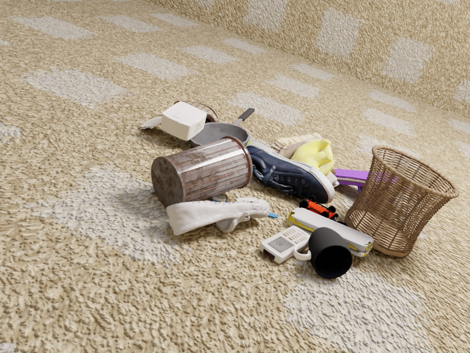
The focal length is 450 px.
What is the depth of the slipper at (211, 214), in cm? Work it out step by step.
Edges: (168, 218), (269, 211)
Physical size parallel to the image plane ~ 21.8 cm
Size in pixels = sqrt((269 - 168)**2 + (218 - 211)**2) = 101 px
Depth = focal length * physical size / size in pixels = 450 * 21.8 / 101 = 97.1 cm
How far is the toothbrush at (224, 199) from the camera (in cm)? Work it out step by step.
Edges: (212, 196), (278, 215)
Physical size parallel to the image plane ~ 16.5 cm
Size in pixels = sqrt((278 - 212)**2 + (215 - 196)**2) = 69 px
Depth = focal length * physical size / size in pixels = 450 * 16.5 / 69 = 107.6 cm
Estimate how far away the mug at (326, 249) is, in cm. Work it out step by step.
Edges: (309, 238), (349, 269)
Physical size parallel to the image plane ~ 10.8 cm
Size in pixels = sqrt((349 - 309)**2 + (269 - 238)**2) = 51 px
Depth = focal length * physical size / size in pixels = 450 * 10.8 / 51 = 95.3 cm
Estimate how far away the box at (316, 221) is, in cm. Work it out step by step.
Edges: (289, 214), (371, 249)
Physical size parallel to the image plane ~ 20.9 cm
Size in pixels = sqrt((371 - 289)**2 + (249 - 214)**2) = 89 px
Depth = focal length * physical size / size in pixels = 450 * 20.9 / 89 = 105.7 cm
